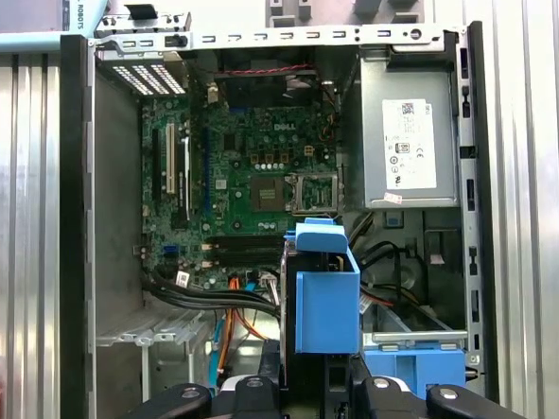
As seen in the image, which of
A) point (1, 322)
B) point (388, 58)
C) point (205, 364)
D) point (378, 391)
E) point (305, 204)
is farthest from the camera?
point (1, 322)

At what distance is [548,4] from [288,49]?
400 millimetres

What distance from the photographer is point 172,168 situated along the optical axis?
0.456 m

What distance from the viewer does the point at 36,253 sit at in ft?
1.614

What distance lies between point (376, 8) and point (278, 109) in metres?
0.182

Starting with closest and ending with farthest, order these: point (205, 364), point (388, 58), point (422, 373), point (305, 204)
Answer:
point (422, 373) → point (388, 58) → point (205, 364) → point (305, 204)

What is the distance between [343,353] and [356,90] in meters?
0.288

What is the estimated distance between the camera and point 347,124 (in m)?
0.411

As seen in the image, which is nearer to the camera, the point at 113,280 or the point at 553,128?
the point at 113,280

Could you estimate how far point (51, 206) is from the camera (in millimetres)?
493

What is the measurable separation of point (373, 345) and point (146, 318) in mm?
246

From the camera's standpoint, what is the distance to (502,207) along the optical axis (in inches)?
18.34

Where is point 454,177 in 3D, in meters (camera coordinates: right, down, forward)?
(0.150, -0.028, 0.316)

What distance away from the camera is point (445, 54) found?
0.311 metres

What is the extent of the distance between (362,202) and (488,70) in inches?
11.81

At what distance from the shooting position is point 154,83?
428 mm

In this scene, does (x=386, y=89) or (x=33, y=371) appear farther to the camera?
(x=33, y=371)

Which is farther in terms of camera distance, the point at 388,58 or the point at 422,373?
the point at 388,58

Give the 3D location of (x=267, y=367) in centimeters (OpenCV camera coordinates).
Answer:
(-0.4, 5.3, 12.6)

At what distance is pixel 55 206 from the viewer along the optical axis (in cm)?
49.3

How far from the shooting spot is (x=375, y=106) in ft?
1.056

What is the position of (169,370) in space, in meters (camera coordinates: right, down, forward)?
(-0.138, 0.203, 0.474)

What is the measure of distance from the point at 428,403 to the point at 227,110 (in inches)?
16.64
